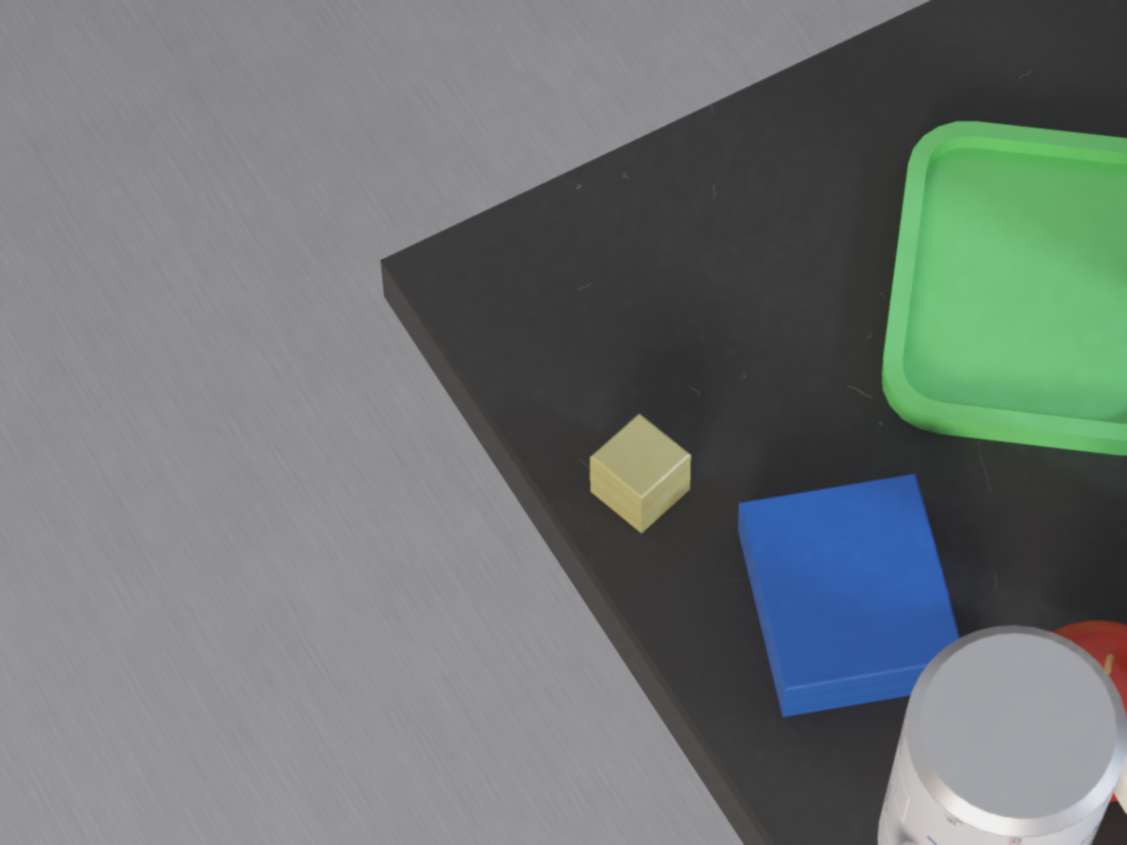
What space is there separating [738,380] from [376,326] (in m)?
1.094

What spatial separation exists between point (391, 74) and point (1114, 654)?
4.567 feet

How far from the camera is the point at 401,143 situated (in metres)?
2.664

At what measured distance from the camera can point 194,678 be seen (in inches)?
96.43

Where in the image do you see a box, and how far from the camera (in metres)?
[846,591], 1.434 metres

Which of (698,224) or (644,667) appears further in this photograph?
(698,224)

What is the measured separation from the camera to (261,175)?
265.2cm

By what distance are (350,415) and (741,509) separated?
1.115 m

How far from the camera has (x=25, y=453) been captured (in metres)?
2.538

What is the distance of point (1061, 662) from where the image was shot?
117.0 centimetres

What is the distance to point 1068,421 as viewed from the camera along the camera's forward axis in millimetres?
1485

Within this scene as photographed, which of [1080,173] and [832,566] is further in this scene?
[1080,173]

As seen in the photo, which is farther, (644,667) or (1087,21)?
(1087,21)

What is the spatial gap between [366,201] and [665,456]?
3.942ft

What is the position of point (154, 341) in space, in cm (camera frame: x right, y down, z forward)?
(-26.9, -5.3, 258.2)

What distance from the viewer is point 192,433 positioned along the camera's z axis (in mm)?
2544

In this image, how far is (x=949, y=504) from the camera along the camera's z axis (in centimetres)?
147.9

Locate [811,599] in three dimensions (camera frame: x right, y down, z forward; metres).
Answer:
(0.091, 0.065, 1.433)
